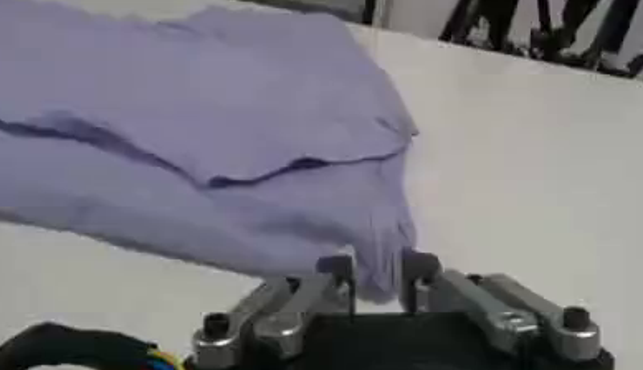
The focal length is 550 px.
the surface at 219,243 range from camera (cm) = 29
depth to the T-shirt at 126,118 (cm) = 38
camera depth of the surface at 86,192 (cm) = 31
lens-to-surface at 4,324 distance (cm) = 24
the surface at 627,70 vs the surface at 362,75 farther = surface at 627,70
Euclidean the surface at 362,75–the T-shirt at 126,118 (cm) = 22
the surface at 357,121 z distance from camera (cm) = 42
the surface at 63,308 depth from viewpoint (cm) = 25
